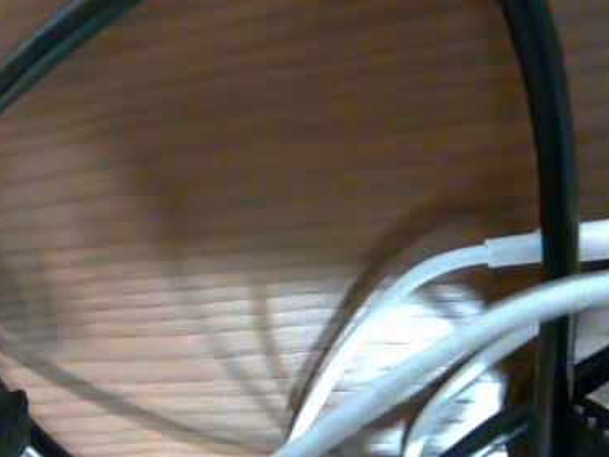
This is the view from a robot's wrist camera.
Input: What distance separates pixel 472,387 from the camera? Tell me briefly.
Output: The estimated depth of pixel 472,387 from the camera is 9.7 cm.
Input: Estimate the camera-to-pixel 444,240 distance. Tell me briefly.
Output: The z-distance from the camera to pixel 444,240 is 8.6 cm.
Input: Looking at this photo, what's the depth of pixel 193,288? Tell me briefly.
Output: Along the camera's viewing axis, pixel 193,288 is 9.4 cm out.
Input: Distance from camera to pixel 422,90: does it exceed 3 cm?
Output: yes
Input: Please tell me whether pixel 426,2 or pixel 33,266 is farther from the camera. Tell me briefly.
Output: Of pixel 426,2 and pixel 33,266, the more distant from the viewpoint is pixel 33,266.
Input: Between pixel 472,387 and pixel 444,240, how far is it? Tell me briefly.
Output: Going straight from pixel 444,240 to pixel 472,387 covers 3.0 cm.
